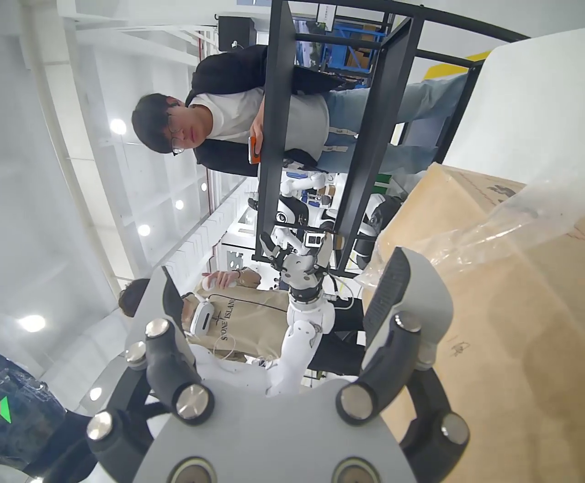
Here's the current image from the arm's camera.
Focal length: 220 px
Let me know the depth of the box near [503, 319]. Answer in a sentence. The depth of the box near [503, 319] is 114 millimeters.
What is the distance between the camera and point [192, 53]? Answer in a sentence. Point [192, 53] sits 3862 millimeters from the camera.
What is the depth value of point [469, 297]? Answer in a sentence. Looking through the camera, point [469, 297] is about 141 millimeters away.
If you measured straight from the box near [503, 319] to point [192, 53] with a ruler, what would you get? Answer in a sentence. The Euclidean distance from the box near [503, 319] to point [192, 53] measures 5560 millimeters.
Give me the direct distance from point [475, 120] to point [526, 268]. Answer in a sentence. From point [475, 120] to point [526, 268] it is 415 millimeters.
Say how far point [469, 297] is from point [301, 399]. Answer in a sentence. The vector from point [469, 297] to point [301, 399] has a length of 143 millimeters.
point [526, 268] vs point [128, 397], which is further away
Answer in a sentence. Between point [526, 268] and point [128, 397], the object deeper in the scene is point [526, 268].
